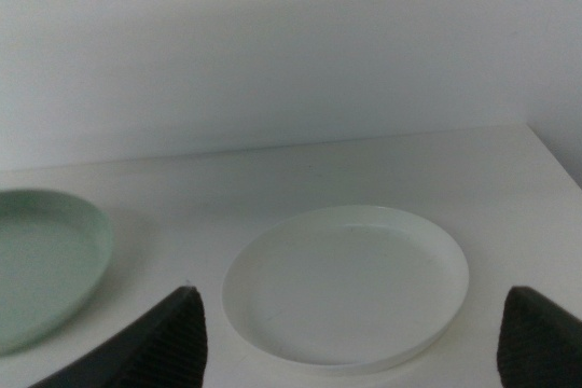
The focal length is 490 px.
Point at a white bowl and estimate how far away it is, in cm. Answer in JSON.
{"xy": [348, 281], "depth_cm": 37.9}
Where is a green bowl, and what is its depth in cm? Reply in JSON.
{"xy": [30, 259], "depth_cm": 46.1}
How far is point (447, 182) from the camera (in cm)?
51.1
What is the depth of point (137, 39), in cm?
58.7
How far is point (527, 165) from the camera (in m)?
0.525
